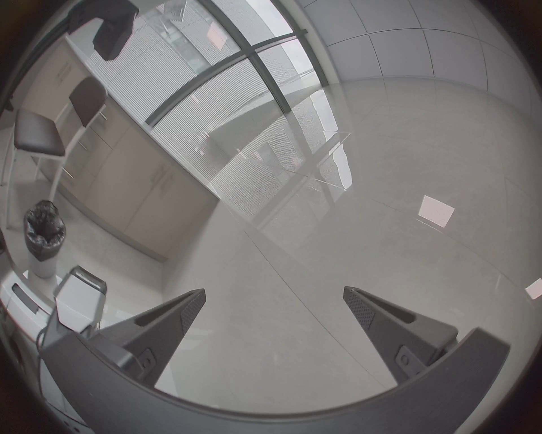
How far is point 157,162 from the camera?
0.741 meters

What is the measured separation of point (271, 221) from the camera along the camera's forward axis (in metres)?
0.633

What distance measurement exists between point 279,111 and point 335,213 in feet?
5.301

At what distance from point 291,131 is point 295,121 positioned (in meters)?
0.214

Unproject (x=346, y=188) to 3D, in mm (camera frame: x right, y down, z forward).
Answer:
(286, -109, 511)

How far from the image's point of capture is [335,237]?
434 mm

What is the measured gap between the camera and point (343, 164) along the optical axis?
23.07 inches

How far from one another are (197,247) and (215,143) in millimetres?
1051

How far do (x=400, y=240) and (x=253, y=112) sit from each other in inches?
66.68

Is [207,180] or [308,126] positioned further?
[207,180]

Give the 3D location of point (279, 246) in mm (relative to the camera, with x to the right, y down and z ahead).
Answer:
(29, 107, 537)

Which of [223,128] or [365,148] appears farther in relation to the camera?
[223,128]

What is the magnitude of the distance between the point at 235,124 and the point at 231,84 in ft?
1.385

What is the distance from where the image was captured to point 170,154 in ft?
2.604

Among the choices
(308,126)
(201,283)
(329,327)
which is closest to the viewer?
(329,327)

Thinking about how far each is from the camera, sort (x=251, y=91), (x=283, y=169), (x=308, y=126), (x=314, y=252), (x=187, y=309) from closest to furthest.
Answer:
(x=187, y=309)
(x=314, y=252)
(x=283, y=169)
(x=308, y=126)
(x=251, y=91)

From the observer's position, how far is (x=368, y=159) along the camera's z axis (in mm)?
522

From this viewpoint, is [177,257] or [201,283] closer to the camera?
[201,283]

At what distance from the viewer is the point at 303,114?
1210mm

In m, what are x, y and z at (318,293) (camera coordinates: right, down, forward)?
(0.131, 0.213, 0.367)

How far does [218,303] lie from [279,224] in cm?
41.4

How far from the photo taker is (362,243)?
0.375m

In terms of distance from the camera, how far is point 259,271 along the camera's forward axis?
1.697 ft
